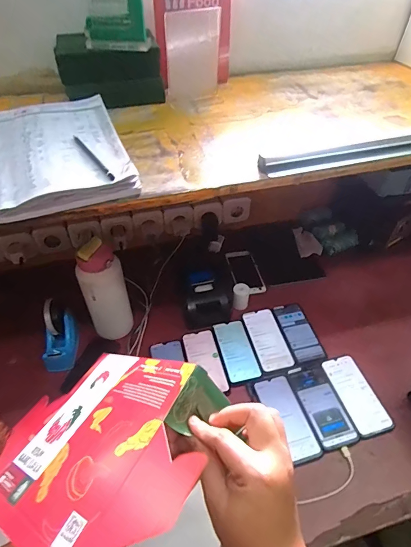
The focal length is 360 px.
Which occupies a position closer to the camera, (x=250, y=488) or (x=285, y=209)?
(x=250, y=488)

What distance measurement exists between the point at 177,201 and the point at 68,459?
0.347 m

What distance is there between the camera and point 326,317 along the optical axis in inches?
34.09

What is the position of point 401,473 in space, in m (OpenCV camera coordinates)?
(0.351, 0.357, 0.644)

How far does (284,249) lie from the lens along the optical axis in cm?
108.9

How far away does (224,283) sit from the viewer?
88.5 centimetres

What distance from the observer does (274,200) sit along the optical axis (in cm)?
101.3

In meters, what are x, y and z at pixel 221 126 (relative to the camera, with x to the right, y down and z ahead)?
(0.030, -0.269, 0.660)

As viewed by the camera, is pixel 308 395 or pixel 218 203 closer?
pixel 308 395

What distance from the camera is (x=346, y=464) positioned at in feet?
2.120

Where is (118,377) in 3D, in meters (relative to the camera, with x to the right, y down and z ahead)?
(-0.093, 0.112, 0.388)

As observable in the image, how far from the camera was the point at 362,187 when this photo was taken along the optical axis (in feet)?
3.257

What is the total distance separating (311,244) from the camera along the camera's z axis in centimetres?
100.9

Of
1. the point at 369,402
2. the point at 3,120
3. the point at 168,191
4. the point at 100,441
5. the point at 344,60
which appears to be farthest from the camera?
the point at 344,60

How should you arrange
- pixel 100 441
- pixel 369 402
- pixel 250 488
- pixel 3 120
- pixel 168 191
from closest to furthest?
pixel 250 488, pixel 100 441, pixel 168 191, pixel 3 120, pixel 369 402

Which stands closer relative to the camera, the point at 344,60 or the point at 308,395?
the point at 308,395

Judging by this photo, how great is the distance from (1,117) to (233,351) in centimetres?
63.4

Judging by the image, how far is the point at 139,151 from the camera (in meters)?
0.597

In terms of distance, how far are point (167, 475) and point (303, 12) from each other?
0.933 meters

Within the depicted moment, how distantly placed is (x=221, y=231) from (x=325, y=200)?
0.310 metres

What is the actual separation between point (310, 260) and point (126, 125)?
2.247 ft

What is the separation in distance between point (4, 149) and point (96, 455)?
467 millimetres

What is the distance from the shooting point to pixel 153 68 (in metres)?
0.673
